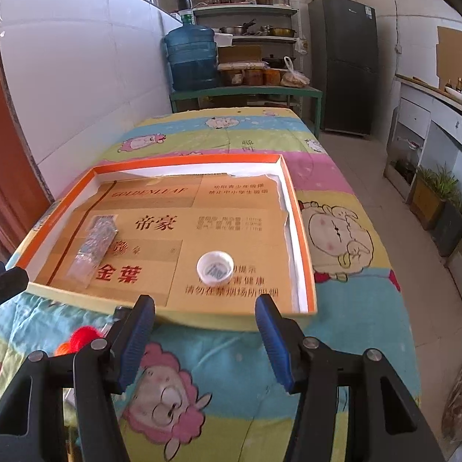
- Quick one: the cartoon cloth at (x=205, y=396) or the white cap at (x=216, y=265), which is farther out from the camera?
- The white cap
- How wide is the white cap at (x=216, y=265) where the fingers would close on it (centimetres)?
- 3.1 centimetres
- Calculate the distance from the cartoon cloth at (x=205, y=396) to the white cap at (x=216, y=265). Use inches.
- 4.2 inches
